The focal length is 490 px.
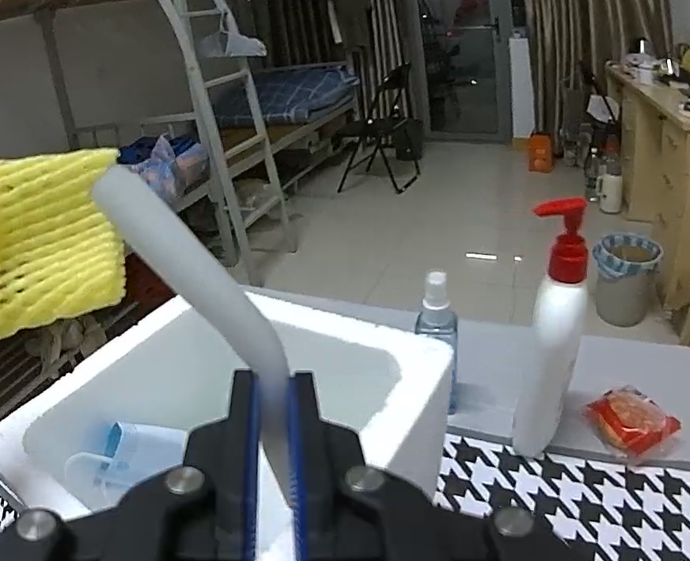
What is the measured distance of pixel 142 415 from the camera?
0.26 m

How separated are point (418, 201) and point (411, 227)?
362mm

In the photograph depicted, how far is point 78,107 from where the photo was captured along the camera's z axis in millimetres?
2335

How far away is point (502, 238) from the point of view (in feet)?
7.57

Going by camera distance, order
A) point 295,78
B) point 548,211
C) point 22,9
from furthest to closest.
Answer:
point 295,78 > point 22,9 > point 548,211

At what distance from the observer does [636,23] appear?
269.0 cm

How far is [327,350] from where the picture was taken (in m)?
0.26

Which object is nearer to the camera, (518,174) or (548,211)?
(548,211)

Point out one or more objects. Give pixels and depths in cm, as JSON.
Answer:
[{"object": "blue face mask", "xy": [123, 452], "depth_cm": 23.3}, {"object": "white foam box", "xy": [417, 354], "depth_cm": 23.1}, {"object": "white foam strip", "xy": [184, 266], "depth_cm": 9.7}]

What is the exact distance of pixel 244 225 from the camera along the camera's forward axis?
6.456 ft

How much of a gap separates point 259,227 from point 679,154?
2146 millimetres

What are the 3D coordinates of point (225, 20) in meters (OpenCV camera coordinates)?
(-0.493, -1.145, 1.872)

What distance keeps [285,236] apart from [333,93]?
1.44 meters

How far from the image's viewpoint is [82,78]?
2327mm

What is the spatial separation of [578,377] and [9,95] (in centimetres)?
262.2

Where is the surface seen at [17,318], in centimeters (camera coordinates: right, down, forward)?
(-11.7, 1.5, 14.6)

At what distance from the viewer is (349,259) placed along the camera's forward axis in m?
2.28

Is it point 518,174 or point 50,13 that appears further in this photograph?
point 518,174
